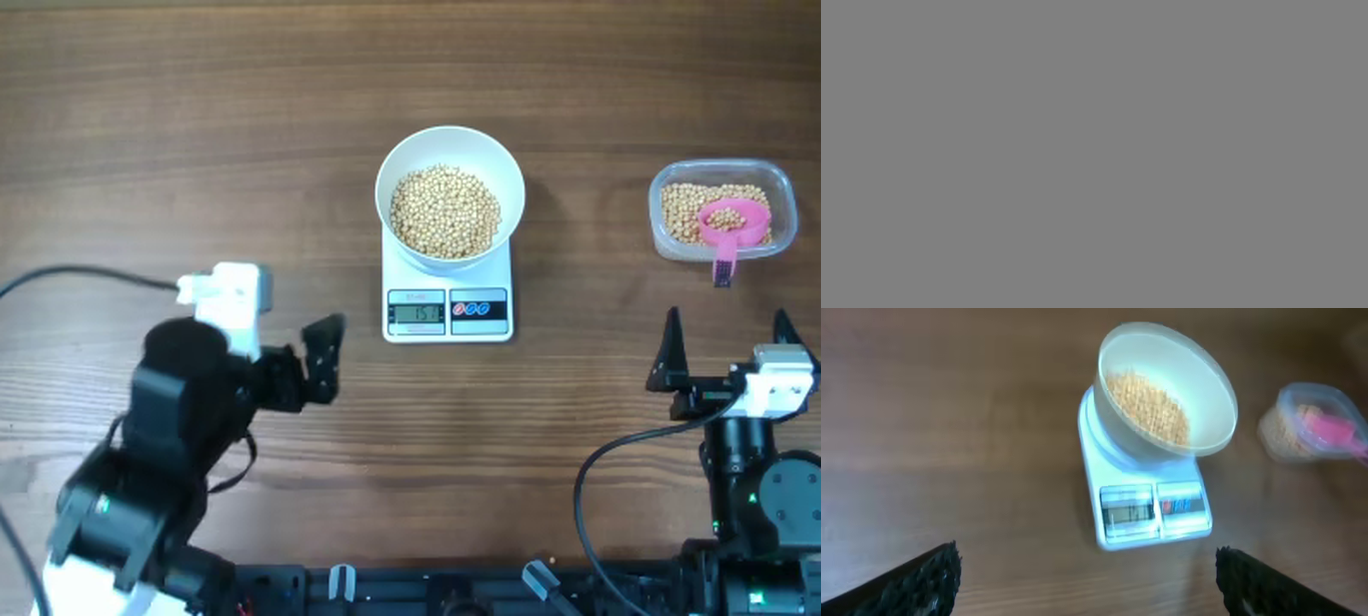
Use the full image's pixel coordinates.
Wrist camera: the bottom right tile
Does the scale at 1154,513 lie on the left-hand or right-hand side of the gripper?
Right
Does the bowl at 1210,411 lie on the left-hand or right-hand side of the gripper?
Right
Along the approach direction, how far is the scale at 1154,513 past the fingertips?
Around 18.9 centimeters
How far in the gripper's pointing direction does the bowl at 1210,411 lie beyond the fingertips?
Around 26.4 centimeters
